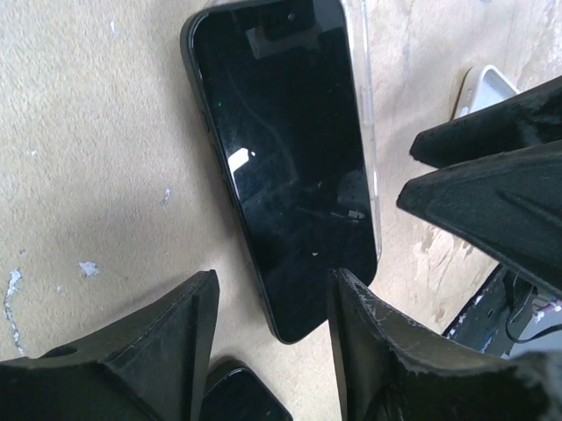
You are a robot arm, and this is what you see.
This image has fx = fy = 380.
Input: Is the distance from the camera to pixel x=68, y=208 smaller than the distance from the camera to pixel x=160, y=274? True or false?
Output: true
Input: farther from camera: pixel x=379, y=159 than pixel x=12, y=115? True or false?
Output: true
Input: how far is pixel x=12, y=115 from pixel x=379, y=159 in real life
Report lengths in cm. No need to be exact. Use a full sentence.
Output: Going straight from pixel x=379, y=159 to pixel x=12, y=115 covers 17 centimetres.
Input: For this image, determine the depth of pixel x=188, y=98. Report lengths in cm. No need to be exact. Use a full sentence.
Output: Measured from the camera, pixel x=188, y=98 is 14 centimetres away.
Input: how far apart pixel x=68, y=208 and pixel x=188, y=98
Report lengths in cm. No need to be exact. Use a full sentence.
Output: A string stretched from pixel x=68, y=208 to pixel x=188, y=98 would measure 6 centimetres.
